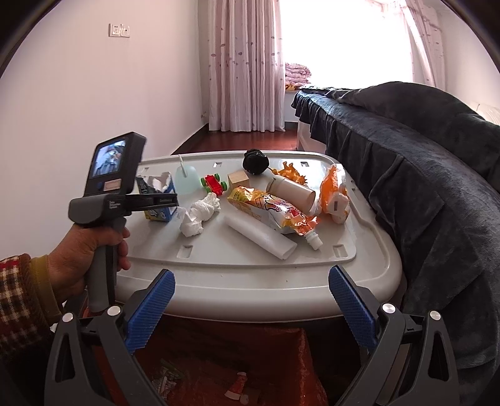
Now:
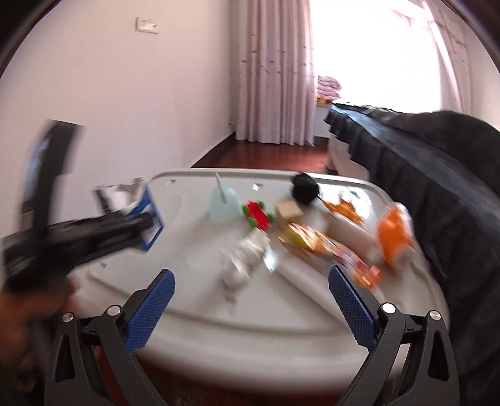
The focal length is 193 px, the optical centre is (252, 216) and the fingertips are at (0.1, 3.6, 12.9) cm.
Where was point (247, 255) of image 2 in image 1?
[200, 211]
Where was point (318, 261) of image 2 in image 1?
[257, 211]
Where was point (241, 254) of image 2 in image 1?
[195, 211]
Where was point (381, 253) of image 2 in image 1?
[320, 204]
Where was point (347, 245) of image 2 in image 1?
[285, 199]
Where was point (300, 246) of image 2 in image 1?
[243, 201]
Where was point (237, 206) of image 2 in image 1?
[197, 179]
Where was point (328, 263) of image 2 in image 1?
[265, 211]
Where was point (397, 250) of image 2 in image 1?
[331, 199]
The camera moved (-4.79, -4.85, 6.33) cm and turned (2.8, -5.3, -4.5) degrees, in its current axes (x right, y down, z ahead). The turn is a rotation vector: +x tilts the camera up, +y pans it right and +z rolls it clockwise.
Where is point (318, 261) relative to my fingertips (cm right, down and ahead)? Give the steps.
Match in image 1: (257, 211)
Lens distortion: too large to triangulate
Depth ≈ 22.2 cm
Right of the camera ≈ 8.2 cm
Down from the camera ≈ 5.5 cm
From the fingertips = (right, down, depth) − fingertips = (8.2, 5.5, 22.2) − (0.1, 3.6, 12.9) = (8.1, 1.9, 9.3) cm
Would the fingertips close on that exact spot? no
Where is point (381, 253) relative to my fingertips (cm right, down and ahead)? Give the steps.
Match in image 1: (320, 204)
Lens distortion: too large to triangulate
Depth ≈ 23.0 cm
Right of the camera ≈ 18.8 cm
Down from the camera ≈ 5.3 cm
From the fingertips = (right, down, depth) − fingertips = (18.8, 5.3, 23.0) − (0.1, 3.6, 12.9) = (18.7, 1.7, 10.1) cm
Would the fingertips close on that exact spot? no
